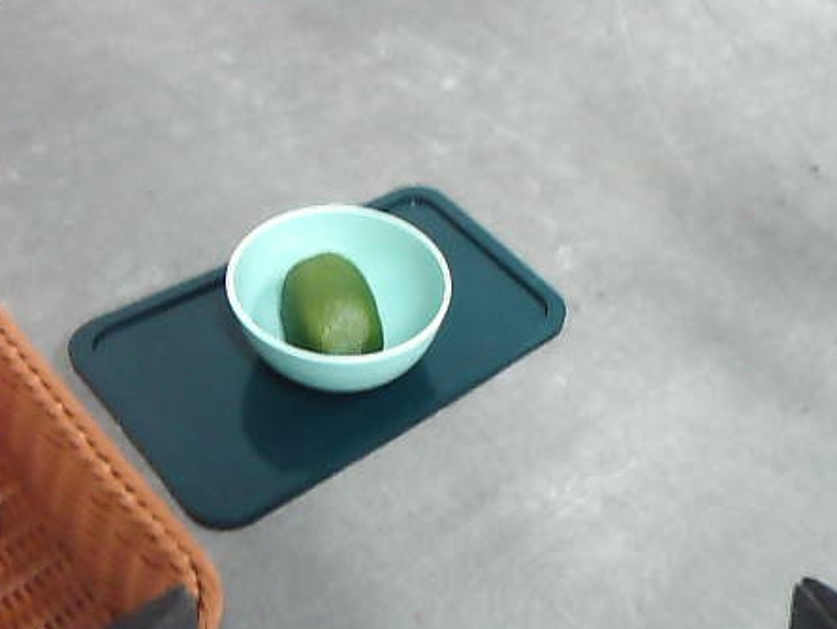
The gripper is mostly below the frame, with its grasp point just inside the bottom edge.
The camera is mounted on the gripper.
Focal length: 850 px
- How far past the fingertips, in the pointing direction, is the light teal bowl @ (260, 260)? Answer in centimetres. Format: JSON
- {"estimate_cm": 38.3}
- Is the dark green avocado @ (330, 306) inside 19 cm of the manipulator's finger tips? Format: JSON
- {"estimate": false}
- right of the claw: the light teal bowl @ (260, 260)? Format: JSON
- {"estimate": false}
